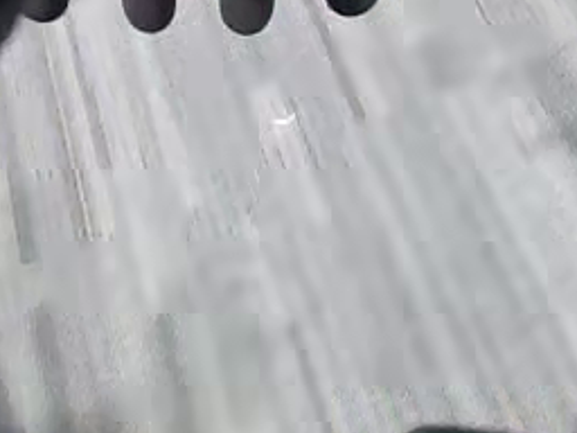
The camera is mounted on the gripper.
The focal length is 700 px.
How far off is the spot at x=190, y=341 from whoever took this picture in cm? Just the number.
67.4
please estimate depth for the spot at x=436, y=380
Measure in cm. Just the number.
62.2
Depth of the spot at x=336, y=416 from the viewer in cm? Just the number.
62.9
